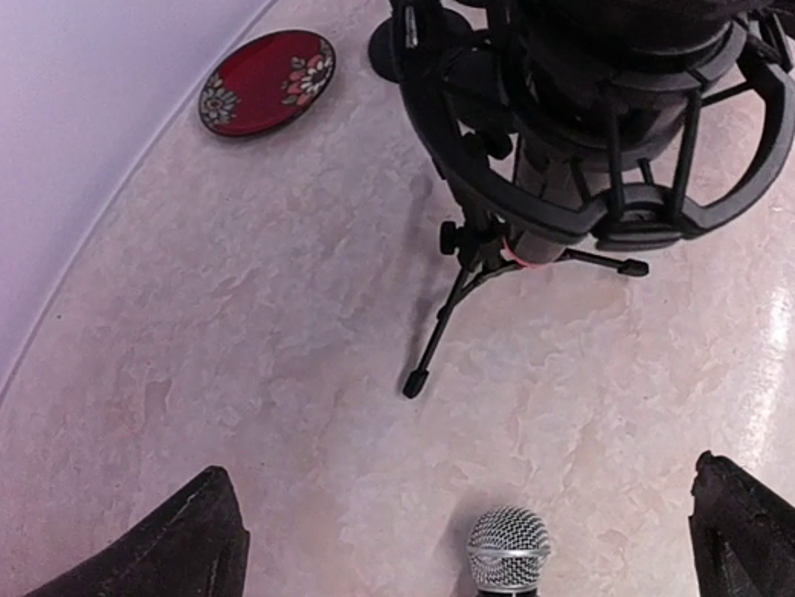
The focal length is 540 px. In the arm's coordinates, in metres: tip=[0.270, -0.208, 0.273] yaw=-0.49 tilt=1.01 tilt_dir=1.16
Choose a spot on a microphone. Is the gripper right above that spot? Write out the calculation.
Microphone: pixel (510, 536)
Spot straight below the gripper: (519, 516)
Gap right in the picture ~ -0.005 m
Gap up in the picture ~ -0.012 m
Picture right, in the arm's axes = (cos(yaw), sin(yaw)) = (cos(-0.49), sin(-0.49)) = (0.882, -0.471)
Picture up, in the arm's axes = (-sin(yaw), cos(yaw)) = (0.471, 0.882)
Move = gap right * picture right + gap up * picture up = -0.005 * (0.882, -0.471) + (-0.012) * (0.471, 0.882) = (-0.010, -0.008) m
Target = tip + move = (0.270, -0.208) + (-0.010, -0.008) = (0.260, -0.216) m
Distance to move = sqrt((-0.010)**2 + (-0.008)**2) = 0.013 m
Lined up (within 0.02 m)? 0.013 < 0.02, so yes
